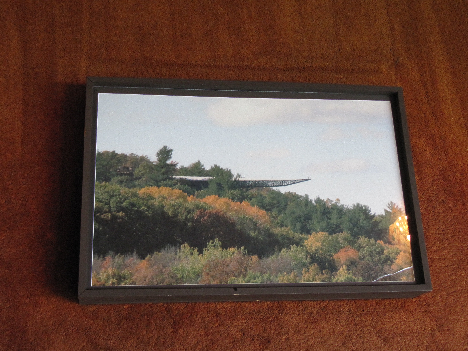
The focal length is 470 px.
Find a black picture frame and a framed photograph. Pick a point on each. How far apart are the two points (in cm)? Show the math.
Black picture frame: pixel (249, 290), depth ≈ 122.0 cm
Framed photograph: pixel (246, 192), depth ≈ 129.5 cm
Offset in the image plane ≈ 25.4 cm
Depth offset = 129.5 − 122.0 = 7.5 cm
Total distance = √(offset in the image plane² + depth offset²) = √(25.4² + 7.5²) = 26.5 cm
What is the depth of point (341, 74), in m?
1.430
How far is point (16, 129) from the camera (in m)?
1.295
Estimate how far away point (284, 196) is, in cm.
130.1
